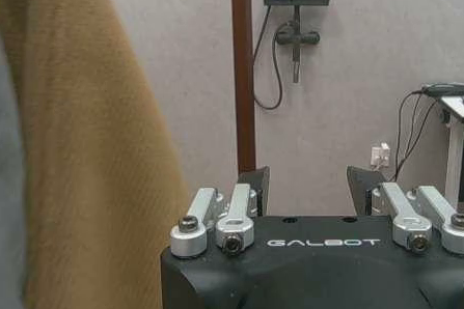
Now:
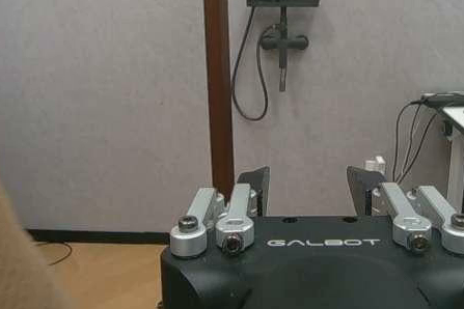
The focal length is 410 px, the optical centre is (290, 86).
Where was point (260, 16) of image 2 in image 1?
[275, 14]
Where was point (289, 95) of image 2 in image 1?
[301, 86]
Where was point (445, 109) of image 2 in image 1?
[443, 98]
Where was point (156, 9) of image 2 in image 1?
[181, 8]
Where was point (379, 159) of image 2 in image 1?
[383, 145]
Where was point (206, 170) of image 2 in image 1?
[228, 154]
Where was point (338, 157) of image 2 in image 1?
[346, 143]
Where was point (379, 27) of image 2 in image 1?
[384, 24]
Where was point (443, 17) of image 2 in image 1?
[443, 14]
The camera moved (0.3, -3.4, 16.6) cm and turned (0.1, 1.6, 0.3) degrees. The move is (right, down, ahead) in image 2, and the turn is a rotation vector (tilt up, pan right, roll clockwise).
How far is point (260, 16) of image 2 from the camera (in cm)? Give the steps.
Match in image 1: (275, 14)
Lens distortion: small
Corrected for the turn = (275, 14) rotated by (-0.1, -1.6, -0.3) degrees = (263, 15)
Disparity in x = 263 − 260 = 3 px, too small to triangulate
Estimated depth ≈ 167.4 cm
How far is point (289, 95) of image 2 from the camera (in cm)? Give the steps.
Match in image 1: (301, 86)
Lens distortion: small
Corrected for the turn = (301, 86) rotated by (-0.1, -1.6, -0.3) degrees = (290, 87)
Disparity in y = 87 − 95 = -8 px, too small to triangulate
Estimated depth ≈ 175.0 cm
